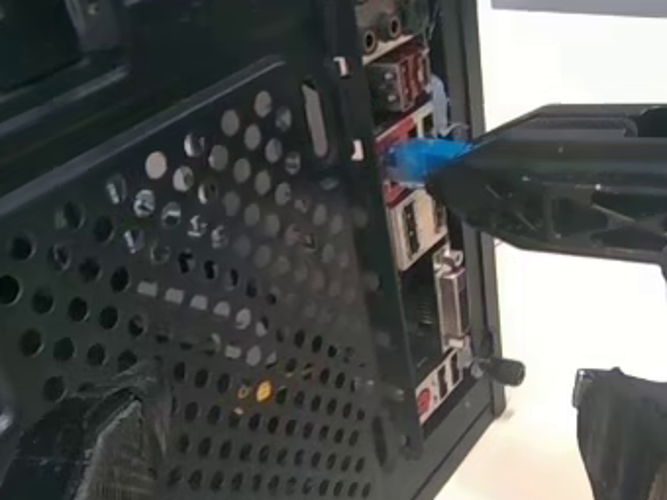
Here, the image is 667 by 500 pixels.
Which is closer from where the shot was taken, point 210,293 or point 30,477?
point 30,477

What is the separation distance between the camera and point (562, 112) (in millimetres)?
186

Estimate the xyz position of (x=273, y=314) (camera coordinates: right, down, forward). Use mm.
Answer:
(-14, 15, 178)

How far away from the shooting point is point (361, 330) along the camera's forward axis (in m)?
0.209

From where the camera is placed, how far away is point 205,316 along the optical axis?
0.524 ft

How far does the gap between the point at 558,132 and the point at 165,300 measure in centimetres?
9.3

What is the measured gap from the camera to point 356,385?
0.212 m

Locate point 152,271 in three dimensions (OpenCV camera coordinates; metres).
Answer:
(-0.034, 0.004, 0.146)

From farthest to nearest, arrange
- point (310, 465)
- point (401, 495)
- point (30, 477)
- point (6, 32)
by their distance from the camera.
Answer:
1. point (401, 495)
2. point (310, 465)
3. point (6, 32)
4. point (30, 477)

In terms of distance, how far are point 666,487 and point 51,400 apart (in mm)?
98

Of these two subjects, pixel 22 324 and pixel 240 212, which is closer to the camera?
pixel 22 324

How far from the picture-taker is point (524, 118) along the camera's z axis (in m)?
0.191

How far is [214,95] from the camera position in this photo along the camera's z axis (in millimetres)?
153

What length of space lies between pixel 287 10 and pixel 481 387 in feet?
0.545

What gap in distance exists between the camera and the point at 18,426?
0.411ft

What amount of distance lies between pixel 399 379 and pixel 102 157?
0.124 meters

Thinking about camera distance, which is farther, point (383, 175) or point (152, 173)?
point (383, 175)

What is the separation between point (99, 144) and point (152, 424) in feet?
0.176

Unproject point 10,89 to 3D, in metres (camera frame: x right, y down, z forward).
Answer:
(-0.049, -0.025, 0.119)

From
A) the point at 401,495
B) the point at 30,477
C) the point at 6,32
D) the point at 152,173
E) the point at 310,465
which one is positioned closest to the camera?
the point at 30,477

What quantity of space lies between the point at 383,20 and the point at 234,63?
53 mm

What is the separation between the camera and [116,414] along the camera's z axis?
0.090 meters

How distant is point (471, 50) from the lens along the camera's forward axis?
0.234 m
